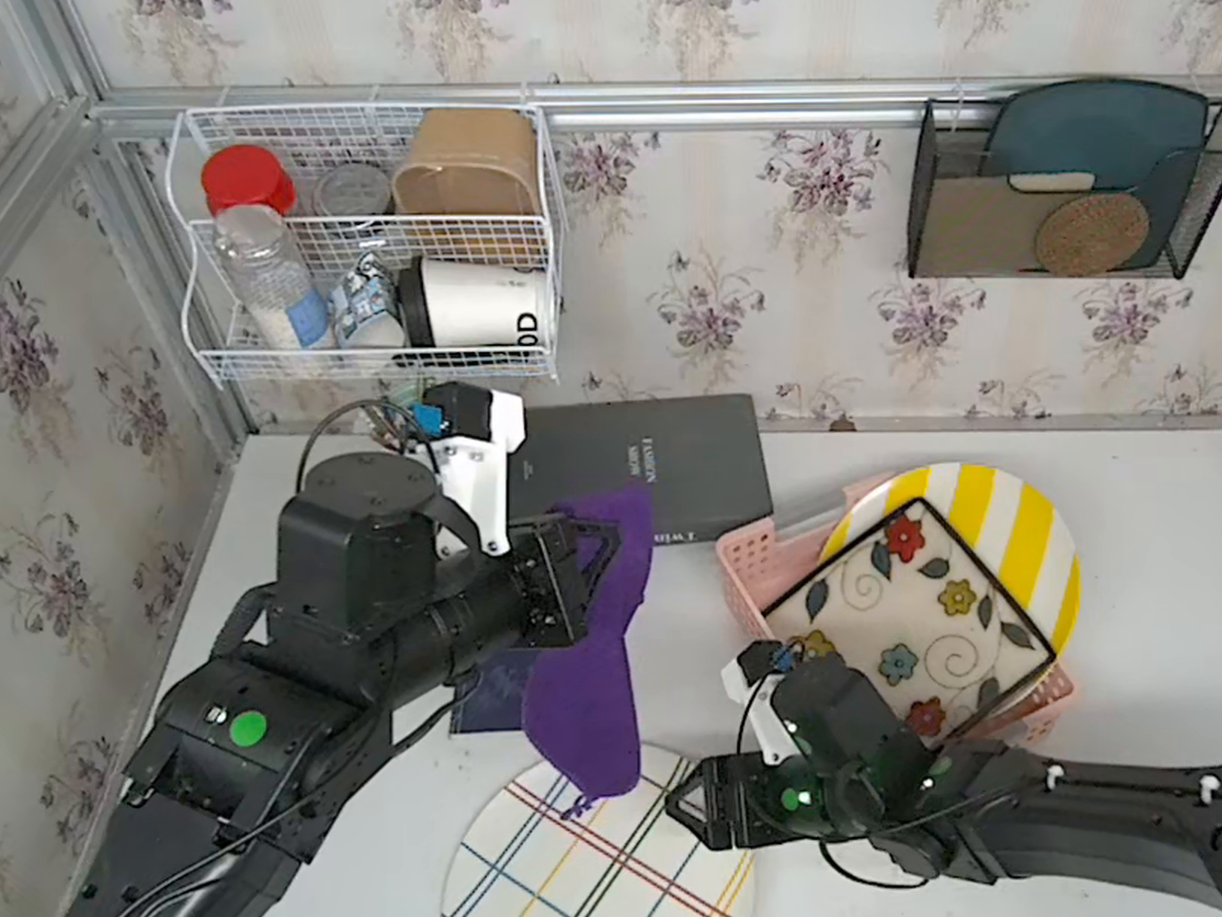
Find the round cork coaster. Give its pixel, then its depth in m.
(1086, 234), 0.992 m
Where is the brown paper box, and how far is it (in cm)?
(467, 160), 89.0 cm
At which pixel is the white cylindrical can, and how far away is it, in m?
(444, 302), 0.950 m
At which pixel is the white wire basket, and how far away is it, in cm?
(325, 243), 95.4 cm
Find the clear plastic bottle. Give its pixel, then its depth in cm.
(266, 280), 93.8 cm
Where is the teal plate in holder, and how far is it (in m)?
(1139, 139), 0.961 m
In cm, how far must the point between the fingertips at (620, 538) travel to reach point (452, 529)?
18.4
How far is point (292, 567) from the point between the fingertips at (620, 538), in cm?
23.3
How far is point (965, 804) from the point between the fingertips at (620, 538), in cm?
25.5
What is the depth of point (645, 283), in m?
1.147
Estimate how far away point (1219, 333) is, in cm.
119.6
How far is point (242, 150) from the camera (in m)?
0.944
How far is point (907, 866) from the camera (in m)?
0.679
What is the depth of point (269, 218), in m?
0.876
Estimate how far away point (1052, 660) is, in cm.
92.6
